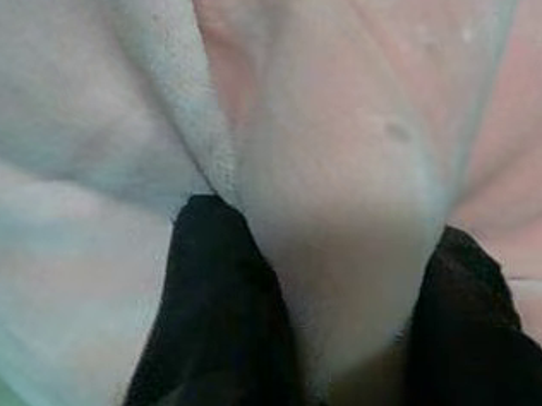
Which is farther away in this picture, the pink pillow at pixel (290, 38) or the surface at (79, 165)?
The surface at (79, 165).

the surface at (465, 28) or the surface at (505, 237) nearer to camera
The surface at (465, 28).

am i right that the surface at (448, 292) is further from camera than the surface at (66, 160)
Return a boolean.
False

